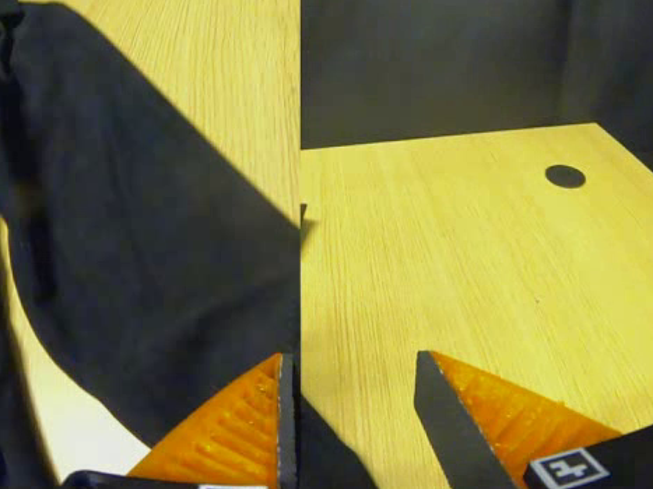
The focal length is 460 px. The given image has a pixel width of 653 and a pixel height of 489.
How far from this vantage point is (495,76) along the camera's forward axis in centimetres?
61.4

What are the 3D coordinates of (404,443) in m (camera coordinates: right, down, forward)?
(0.055, 0.154, 0.283)

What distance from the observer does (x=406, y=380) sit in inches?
13.04

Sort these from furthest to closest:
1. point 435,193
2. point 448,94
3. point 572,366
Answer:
1. point 448,94
2. point 435,193
3. point 572,366

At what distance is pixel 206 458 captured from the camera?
8.1 centimetres

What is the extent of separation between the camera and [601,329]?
32.8 cm

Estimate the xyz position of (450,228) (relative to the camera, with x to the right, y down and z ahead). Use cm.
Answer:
(12.8, -1.8, 46.2)

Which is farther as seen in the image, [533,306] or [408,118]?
[408,118]

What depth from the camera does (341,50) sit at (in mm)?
598

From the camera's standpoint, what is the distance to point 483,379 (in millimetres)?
114

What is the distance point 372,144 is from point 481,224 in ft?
0.798

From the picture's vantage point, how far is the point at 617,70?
600 mm

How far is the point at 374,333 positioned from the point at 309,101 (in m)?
0.425

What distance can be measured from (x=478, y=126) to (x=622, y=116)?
0.284 metres

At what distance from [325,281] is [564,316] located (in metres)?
0.220

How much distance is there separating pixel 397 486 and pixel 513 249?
273 millimetres

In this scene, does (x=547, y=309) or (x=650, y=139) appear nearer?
(x=547, y=309)

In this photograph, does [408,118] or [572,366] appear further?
[408,118]

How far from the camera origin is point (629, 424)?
25.4 centimetres

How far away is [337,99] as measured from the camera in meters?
0.644

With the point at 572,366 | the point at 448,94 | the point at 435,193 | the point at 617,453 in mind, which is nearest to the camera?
the point at 617,453

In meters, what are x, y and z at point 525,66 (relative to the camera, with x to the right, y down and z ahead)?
(0.306, -0.295, 0.601)

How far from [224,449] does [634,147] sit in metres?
0.882
